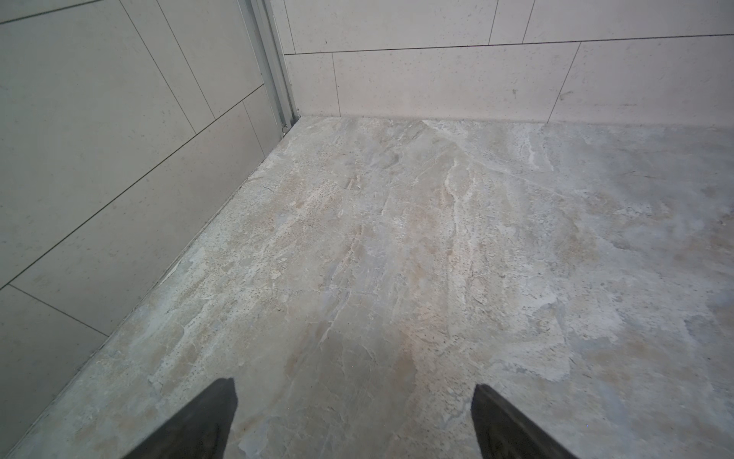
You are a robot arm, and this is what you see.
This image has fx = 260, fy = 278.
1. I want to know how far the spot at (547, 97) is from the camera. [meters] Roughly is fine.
0.34
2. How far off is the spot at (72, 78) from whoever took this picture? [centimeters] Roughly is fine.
21
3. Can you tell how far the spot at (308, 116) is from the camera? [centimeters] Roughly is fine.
42
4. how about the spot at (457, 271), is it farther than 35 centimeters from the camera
No.
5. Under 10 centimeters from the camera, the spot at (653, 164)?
No.
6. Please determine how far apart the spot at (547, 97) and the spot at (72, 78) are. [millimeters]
510
